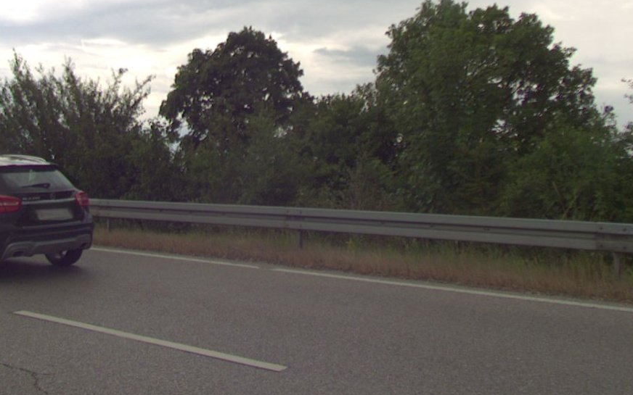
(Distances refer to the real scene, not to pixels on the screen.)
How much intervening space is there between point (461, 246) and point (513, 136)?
1761 millimetres

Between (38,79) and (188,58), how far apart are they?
2518 cm

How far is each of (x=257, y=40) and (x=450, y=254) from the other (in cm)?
3100

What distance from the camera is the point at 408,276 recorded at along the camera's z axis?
9115mm

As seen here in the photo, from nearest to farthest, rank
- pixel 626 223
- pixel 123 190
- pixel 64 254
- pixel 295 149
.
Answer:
pixel 64 254
pixel 123 190
pixel 626 223
pixel 295 149

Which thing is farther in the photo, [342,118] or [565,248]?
[342,118]

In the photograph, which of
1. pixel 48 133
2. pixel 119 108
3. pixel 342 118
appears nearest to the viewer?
pixel 48 133

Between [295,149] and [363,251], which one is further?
[295,149]

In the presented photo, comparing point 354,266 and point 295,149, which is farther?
point 295,149

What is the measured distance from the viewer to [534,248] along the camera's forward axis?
35.0 feet

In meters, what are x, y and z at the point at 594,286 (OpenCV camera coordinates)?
(2.77, 0.88, 8.31)

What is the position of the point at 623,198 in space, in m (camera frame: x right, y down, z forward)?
(3.82, -0.02, 10.31)

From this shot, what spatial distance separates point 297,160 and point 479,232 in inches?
188

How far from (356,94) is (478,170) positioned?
25402 mm

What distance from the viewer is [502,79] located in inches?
452

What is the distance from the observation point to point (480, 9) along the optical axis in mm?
35705

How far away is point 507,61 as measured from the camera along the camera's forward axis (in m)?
11.4

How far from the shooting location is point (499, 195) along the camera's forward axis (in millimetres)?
11144

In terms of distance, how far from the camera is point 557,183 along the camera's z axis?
1068cm

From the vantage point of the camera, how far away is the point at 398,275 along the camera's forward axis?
30.0 ft

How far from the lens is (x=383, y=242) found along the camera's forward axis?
12.2 m

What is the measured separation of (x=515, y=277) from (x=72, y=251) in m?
4.89

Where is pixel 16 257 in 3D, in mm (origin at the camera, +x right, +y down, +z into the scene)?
(-3245, 659, 7486)
